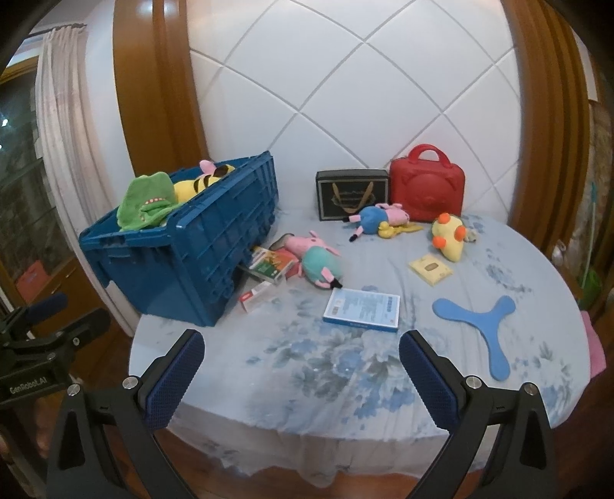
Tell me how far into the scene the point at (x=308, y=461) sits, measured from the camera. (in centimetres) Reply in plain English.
The camera's distance to the point at (x=308, y=461) comes out to 37.2 cm.

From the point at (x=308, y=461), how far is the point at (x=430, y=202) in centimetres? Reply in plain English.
Measured in 3D, the distance from the point at (x=308, y=461) to the point at (x=430, y=202) is 86.8 cm.

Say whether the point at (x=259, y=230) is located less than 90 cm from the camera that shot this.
Yep

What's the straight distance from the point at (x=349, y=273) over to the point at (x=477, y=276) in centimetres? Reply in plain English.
A string stretched from the point at (x=349, y=273) to the point at (x=477, y=276) would measure 39.2 cm.

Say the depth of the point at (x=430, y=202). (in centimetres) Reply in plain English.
From where the picture was taken, the point at (x=430, y=202) is about 74.9 cm away.

